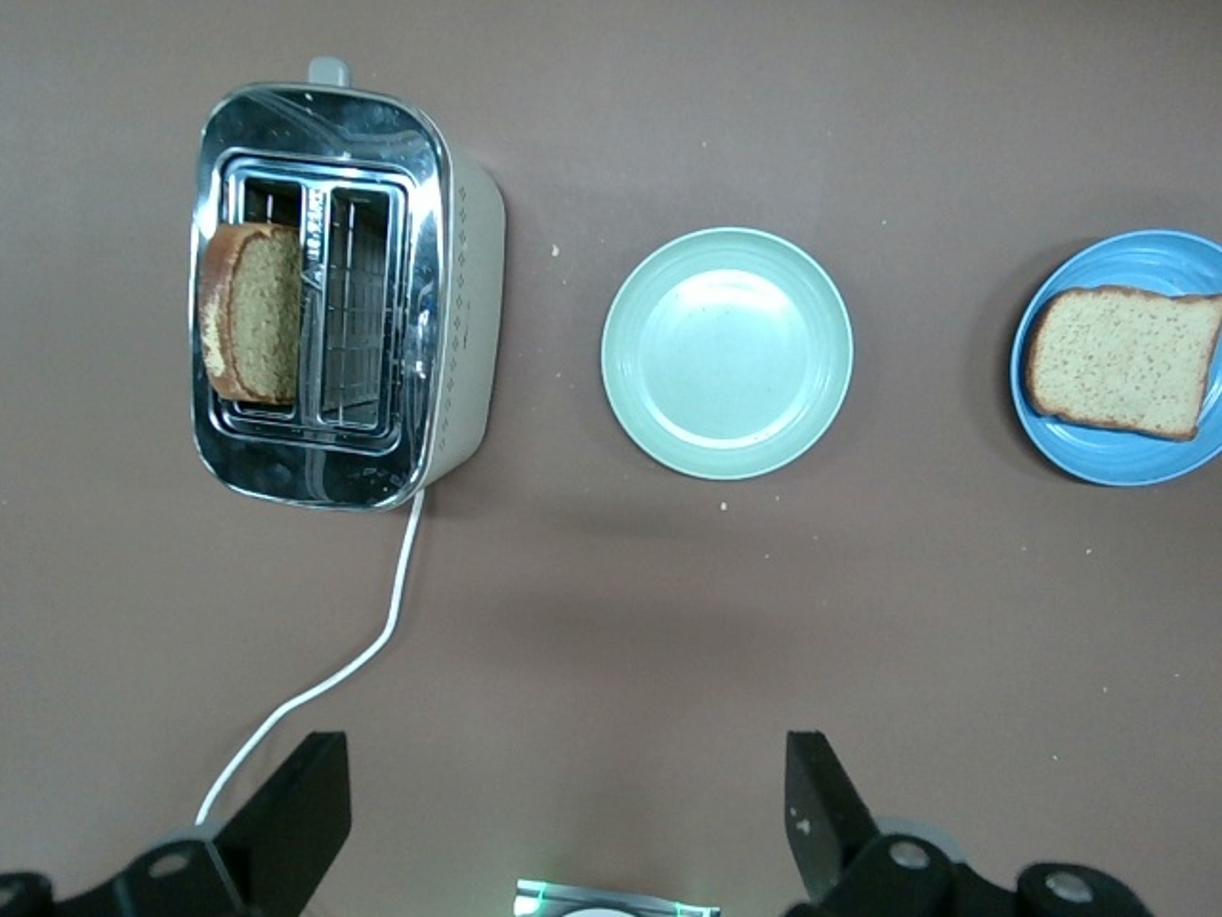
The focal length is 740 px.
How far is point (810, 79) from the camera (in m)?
0.568
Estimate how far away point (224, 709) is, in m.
0.691
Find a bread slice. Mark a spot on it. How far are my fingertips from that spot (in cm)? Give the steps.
Where the fingertips would meet: pixel (570, 746), depth: about 16.4 cm
Bread slice: pixel (1117, 354), depth: about 57.1 cm
Forward = object depth - fingertip depth = 57.1 - 16.4 = 40.7 cm
Right of the fingertips: about 40.0 cm
Down from the fingertips: about -15.0 cm
Total distance = sqrt(forward^2 + right^2 + down^2) = sqrt(40.7^2 + 40.0^2 + (-15.0)^2) = 59.0 cm
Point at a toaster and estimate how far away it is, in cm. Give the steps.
Location: (396, 214)
Edges: (333, 506), (356, 90)
Size in the image = sqrt((356 - 333)^2 + (506 - 90)^2) = 417 px
True size: about 24.2 cm
Distance = focal length * true size / size in the image = 740 * 24.2 / 417 = 42.9 cm
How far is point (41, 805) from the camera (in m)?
0.719
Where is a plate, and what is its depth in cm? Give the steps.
Location: (728, 335)
Edges: (602, 353), (852, 353)
Size in the image = 852 - 602 = 250 px
True size: about 19.8 cm
Distance = focal length * true size / size in the image = 740 * 19.8 / 250 = 58.6 cm
